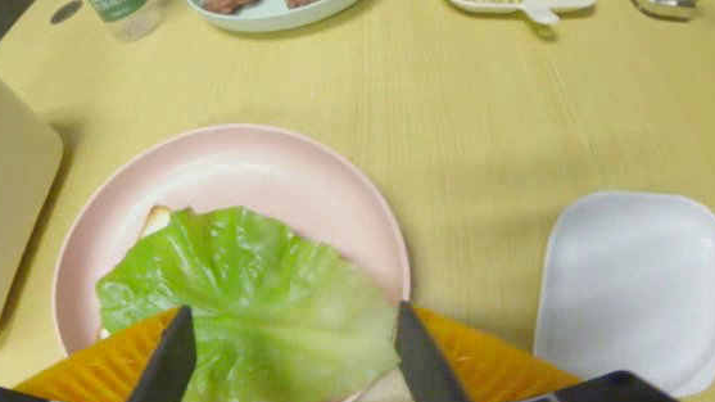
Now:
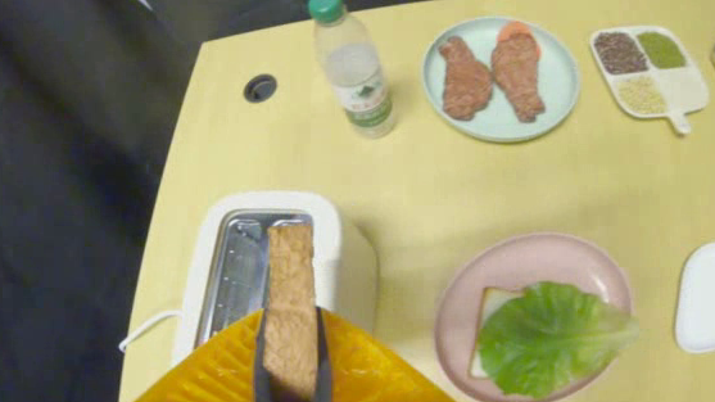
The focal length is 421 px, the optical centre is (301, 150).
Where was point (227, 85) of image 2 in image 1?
[44, 13]
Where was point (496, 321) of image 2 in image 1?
[137, 257]
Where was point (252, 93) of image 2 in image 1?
[58, 16]
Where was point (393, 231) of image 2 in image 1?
[98, 135]
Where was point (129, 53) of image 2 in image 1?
out of view
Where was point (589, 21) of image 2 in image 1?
out of view
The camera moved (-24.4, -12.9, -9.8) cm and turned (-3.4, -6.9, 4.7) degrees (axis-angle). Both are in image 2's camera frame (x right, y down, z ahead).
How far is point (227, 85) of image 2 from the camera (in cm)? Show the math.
Same point in image 1: (44, 13)
Lens distortion: too large to triangulate
Depth: about 68.7 cm
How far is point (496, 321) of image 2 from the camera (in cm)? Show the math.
Same point in image 1: (137, 257)
Lens distortion: too large to triangulate
Depth: about 34.3 cm
